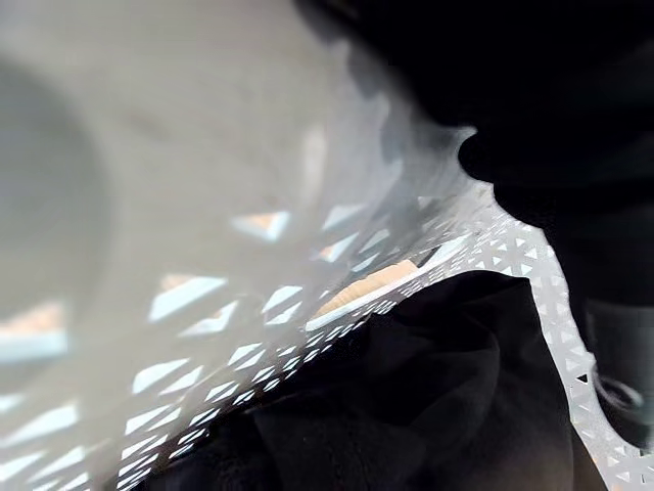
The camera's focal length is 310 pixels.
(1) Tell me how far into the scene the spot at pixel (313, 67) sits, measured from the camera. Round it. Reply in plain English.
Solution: The depth is 4 centimetres.
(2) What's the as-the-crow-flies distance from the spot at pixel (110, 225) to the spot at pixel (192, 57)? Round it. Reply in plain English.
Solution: About 2 centimetres apart.
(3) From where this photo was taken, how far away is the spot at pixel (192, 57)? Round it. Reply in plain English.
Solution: Somewhere near 3 centimetres.
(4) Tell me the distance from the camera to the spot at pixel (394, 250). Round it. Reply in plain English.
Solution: Somewhere near 10 centimetres.
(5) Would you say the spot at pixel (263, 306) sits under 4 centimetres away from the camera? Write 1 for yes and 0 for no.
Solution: 0
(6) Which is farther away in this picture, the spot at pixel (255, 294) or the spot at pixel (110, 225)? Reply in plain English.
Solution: the spot at pixel (255, 294)
